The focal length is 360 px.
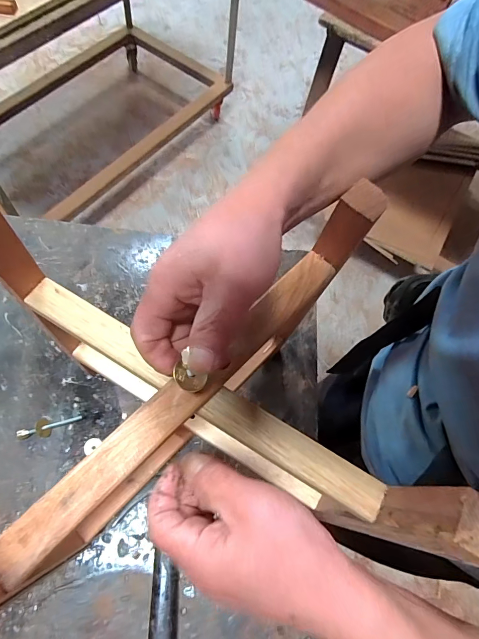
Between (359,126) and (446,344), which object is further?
(446,344)

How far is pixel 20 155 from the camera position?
1.497m

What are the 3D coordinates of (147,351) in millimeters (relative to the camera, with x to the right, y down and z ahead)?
(-61, 22, 222)

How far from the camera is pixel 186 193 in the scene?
1519 millimetres

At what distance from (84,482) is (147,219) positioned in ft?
4.532

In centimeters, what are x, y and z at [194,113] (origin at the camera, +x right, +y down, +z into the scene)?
(-20.3, -84.7, 150.5)

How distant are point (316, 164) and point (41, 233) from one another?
53.5 centimetres

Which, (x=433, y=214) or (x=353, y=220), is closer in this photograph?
(x=353, y=220)

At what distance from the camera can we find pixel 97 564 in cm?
41.3

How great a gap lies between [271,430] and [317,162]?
196mm

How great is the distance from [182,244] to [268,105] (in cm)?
187.7

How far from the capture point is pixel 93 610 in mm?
396

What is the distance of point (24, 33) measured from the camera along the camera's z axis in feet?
2.648

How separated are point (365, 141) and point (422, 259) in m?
1.222

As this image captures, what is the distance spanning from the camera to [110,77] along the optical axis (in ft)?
5.462

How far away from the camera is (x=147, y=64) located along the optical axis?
66.19 inches

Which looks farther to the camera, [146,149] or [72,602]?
[146,149]

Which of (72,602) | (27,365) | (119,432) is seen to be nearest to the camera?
(119,432)

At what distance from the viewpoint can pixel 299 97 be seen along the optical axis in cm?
183.1

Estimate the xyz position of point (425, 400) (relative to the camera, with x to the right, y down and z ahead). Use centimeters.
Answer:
(16.5, 7.5, 33.6)

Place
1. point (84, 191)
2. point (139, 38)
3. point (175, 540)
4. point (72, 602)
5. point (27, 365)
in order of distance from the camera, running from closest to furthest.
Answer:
1. point (175, 540)
2. point (72, 602)
3. point (27, 365)
4. point (84, 191)
5. point (139, 38)

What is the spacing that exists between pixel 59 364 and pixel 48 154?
138.5 cm

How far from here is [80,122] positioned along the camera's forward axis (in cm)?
161.8
